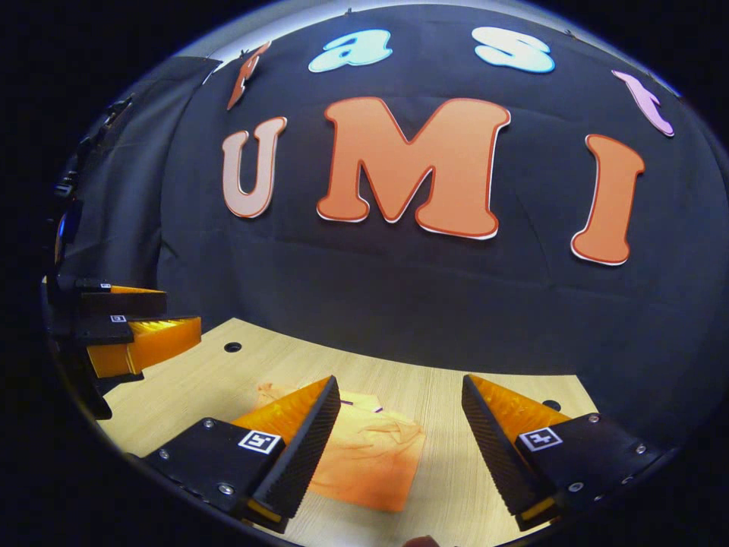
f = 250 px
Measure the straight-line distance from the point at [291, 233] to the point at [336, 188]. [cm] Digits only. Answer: 15.8
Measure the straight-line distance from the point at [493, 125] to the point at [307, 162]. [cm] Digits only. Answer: 35.7
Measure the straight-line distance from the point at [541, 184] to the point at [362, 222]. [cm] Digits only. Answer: 33.1
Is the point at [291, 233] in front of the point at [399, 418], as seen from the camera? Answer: Nope.
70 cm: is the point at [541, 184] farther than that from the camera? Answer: Nope.
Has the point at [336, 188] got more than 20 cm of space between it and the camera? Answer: Yep.
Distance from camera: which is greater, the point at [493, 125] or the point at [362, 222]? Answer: point at [362, 222]
